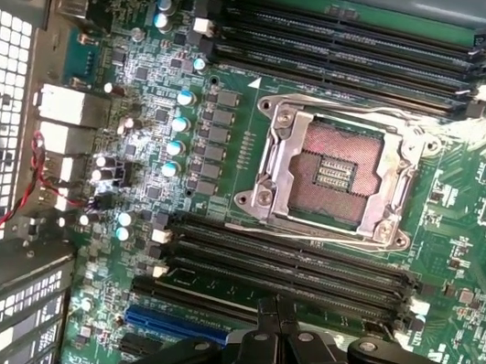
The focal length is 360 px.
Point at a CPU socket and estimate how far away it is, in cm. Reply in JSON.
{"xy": [340, 164], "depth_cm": 20.0}
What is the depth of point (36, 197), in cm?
20.4
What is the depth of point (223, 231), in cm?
21.0
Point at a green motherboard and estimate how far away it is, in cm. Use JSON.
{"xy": [472, 217], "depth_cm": 19.6}
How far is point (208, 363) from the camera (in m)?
0.096
